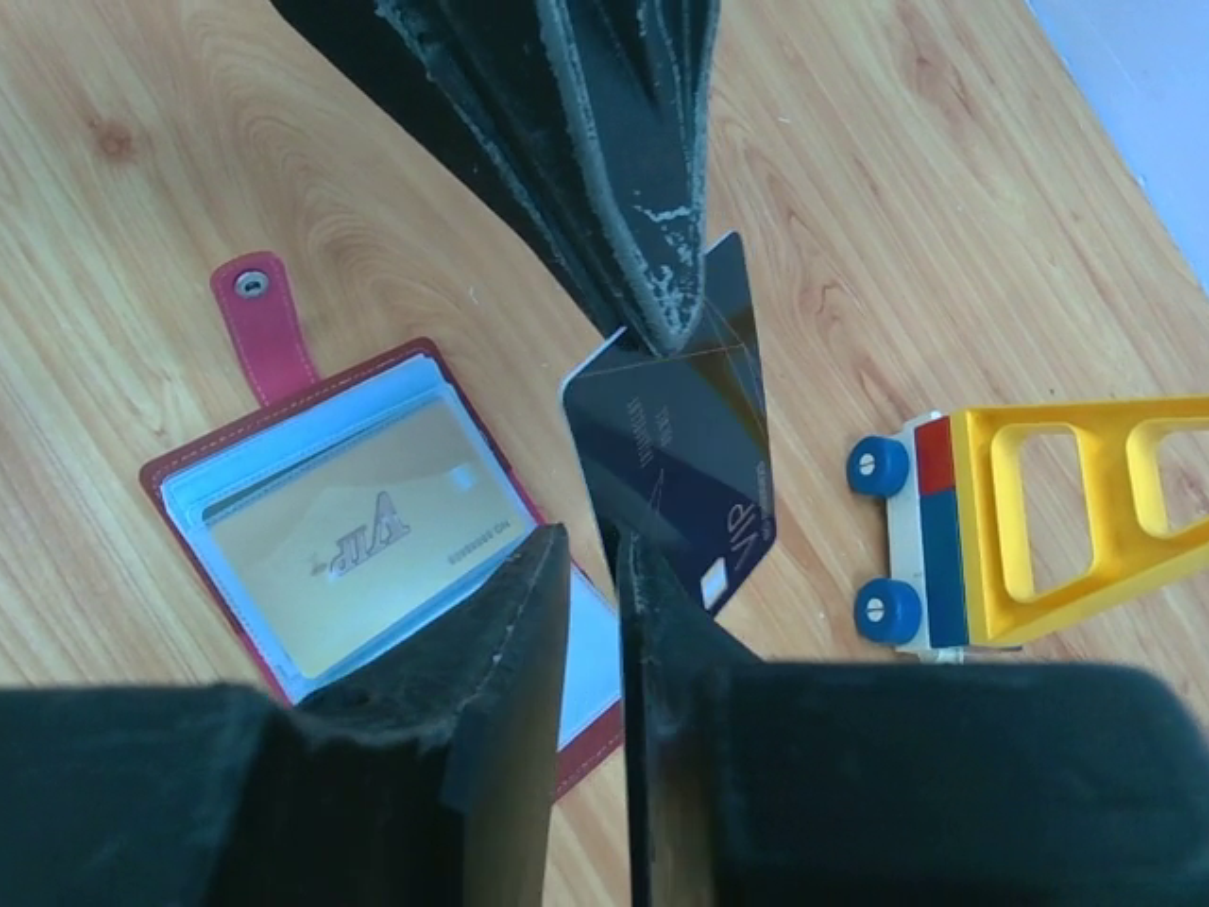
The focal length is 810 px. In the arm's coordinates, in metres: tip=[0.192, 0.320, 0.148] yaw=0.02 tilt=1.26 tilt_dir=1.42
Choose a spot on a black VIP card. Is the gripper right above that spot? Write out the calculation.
Black VIP card: at (667, 420)
Going straight down, the gripper lands at: (590, 547)
Error right in the picture ~ 0.004 m
Error up in the picture ~ 0.018 m
Picture right, in the arm's axes = (cos(yaw), sin(yaw)) = (cos(0.02), sin(0.02)) = (1.000, 0.020)
Picture up, in the arm's axes = (-sin(yaw), cos(yaw)) = (-0.020, 1.000)
Move = error right * picture right + error up * picture up = 0.004 * (1.000, 0.020) + 0.018 * (-0.020, 1.000) = (0.004, 0.018) m
Target = tip + move = (0.192, 0.320) + (0.004, 0.018) = (0.196, 0.338) m
Distance to move = sqrt(0.004**2 + 0.018**2) = 0.018 m
Lined up (within 0.02 m)? 0.018 < 0.02, so yes
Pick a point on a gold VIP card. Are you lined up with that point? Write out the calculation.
Gold VIP card: at (356, 533)
Going straight down, the gripper lands at: (590, 547)
Error right in the picture ~ -0.024 m
Error up in the picture ~ 0.027 m
Picture right, in the arm's axes = (cos(yaw), sin(yaw)) = (cos(0.02), sin(0.02)) = (1.000, 0.020)
Picture up, in the arm's axes = (-sin(yaw), cos(yaw)) = (-0.020, 1.000)
Move = error right * picture right + error up * picture up = -0.024 * (1.000, 0.020) + 0.027 * (-0.020, 1.000) = (-0.025, 0.027) m
Target = tip + move = (0.192, 0.320) + (-0.025, 0.027) = (0.167, 0.347) m
Distance to move = sqrt((-0.025)**2 + 0.027**2) = 0.037 m
Lined up (within 0.02 m)? 0.037 >= 0.02, so no
